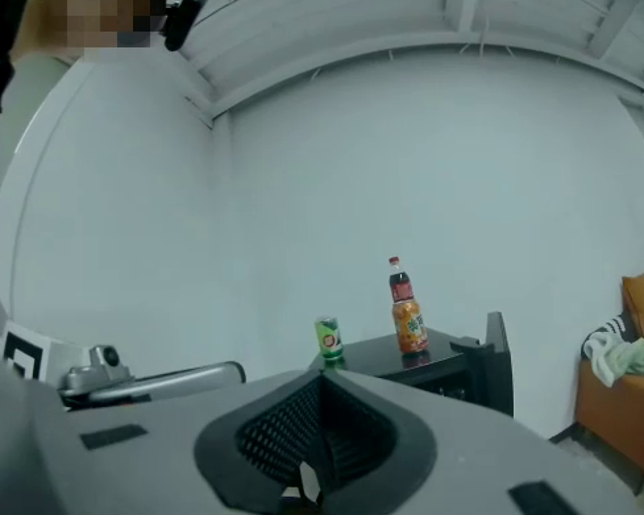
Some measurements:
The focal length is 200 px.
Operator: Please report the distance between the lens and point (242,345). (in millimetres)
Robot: It's 956 mm away.
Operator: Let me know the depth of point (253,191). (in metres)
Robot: Close to 1.10 m.
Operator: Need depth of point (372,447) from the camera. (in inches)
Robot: I'd say 2 in.
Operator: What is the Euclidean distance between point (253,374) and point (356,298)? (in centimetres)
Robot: Best guess: 69 cm.
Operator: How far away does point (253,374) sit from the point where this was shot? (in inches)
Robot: Roughly 36 in.
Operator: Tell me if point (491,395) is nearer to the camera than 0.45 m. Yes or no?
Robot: Yes.
